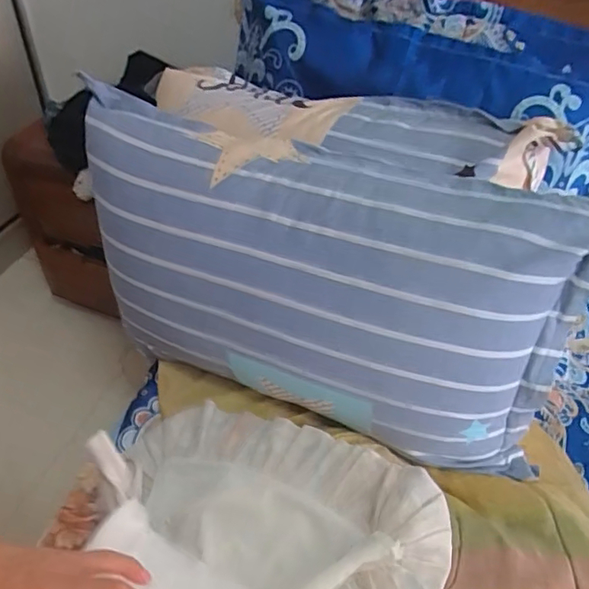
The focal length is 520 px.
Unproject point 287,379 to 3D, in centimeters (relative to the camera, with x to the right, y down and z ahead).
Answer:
(-0.9, 11.2, 67.1)

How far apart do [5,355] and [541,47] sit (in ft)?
4.885

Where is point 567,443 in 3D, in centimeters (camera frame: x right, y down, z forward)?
(43.6, 24.0, 82.2)

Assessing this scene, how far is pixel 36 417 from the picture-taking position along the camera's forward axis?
1375 millimetres

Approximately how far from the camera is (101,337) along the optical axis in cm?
154.6

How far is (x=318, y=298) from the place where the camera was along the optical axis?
60.5 centimetres

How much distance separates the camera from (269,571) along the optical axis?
0.569 m

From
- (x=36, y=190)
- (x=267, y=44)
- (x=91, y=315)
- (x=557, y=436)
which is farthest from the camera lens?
(x=91, y=315)

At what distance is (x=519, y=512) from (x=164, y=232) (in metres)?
0.565

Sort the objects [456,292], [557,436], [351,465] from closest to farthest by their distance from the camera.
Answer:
[456,292] < [351,465] < [557,436]

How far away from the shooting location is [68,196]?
1.340m

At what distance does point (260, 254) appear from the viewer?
630 mm

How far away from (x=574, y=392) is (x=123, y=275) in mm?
768

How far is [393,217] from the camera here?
588mm

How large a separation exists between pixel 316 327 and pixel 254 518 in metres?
0.241

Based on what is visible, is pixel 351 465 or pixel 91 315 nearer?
pixel 351 465

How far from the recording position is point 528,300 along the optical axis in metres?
0.571

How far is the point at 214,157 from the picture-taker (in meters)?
0.672

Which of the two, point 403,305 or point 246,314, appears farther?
point 246,314

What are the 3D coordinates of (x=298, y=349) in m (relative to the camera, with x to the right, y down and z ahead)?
(0.004, 0.069, 0.638)

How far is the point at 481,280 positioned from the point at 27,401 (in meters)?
1.295

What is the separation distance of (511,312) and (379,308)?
14.1 centimetres

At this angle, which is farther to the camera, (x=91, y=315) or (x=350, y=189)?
(x=91, y=315)
